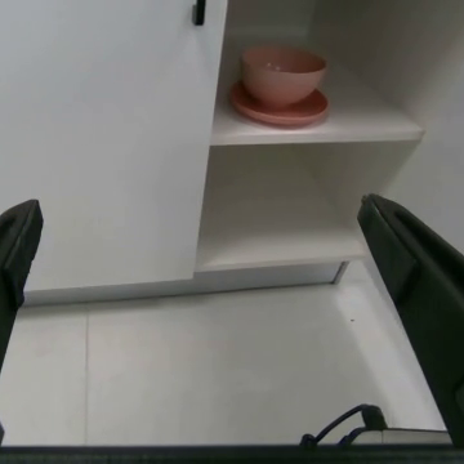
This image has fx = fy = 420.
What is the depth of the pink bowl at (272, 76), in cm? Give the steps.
Physical size: about 12.6 cm
Opposite edges: (242, 76), (322, 76)
Size in pixels = 322 - 242 = 80 px
Distance from the camera = focal length * physical size / size in pixels = 420 * 12.6 / 80 = 66.2 cm
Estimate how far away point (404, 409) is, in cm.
77.4
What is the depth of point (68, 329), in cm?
83.3
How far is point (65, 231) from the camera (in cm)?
68.9
